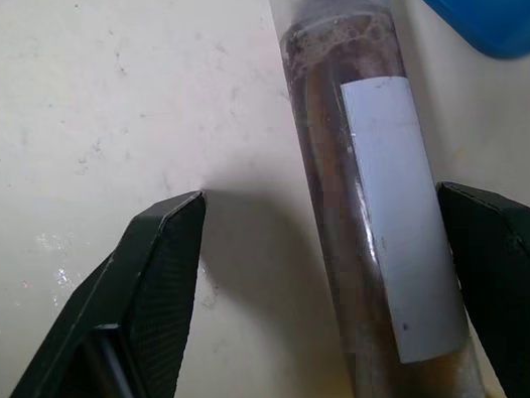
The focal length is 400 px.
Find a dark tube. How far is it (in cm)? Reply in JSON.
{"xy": [368, 195], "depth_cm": 7.9}
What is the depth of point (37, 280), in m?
0.101
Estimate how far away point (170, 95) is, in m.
0.107
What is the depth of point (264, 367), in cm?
9.9
